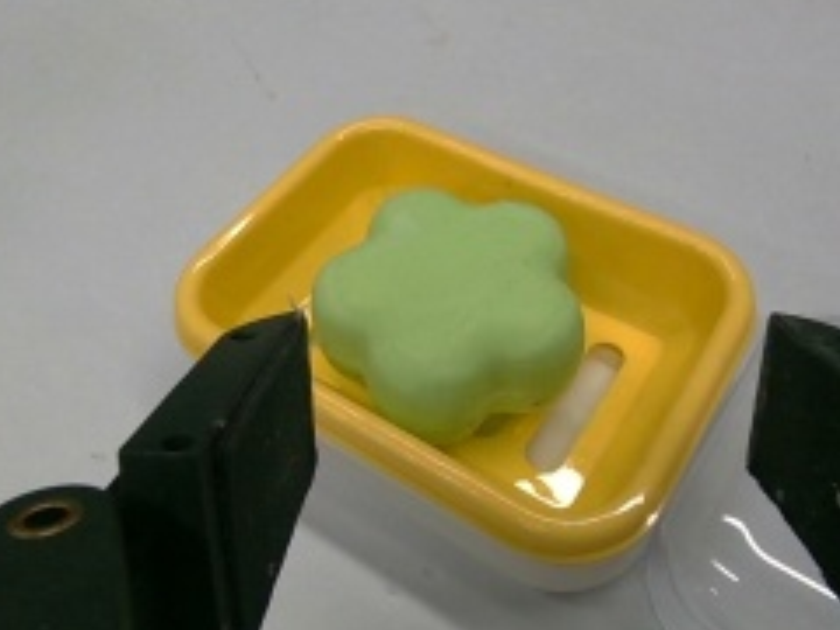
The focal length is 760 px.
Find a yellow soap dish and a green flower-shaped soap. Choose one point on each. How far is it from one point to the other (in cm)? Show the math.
Yellow soap dish: at (565, 516), depth ~ 15.3 cm
Green flower-shaped soap: at (446, 302), depth ~ 17.1 cm
Difference across the image ~ 5.0 cm
Depth difference = 17.1 - 15.3 = 1.8 cm
Distance = sqrt(difference across the image**2 + depth difference**2) = sqrt(5.0**2 + 1.8**2) = 5.3 cm
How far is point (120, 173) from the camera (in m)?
0.271
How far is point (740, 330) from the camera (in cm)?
17.7
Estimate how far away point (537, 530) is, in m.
0.151
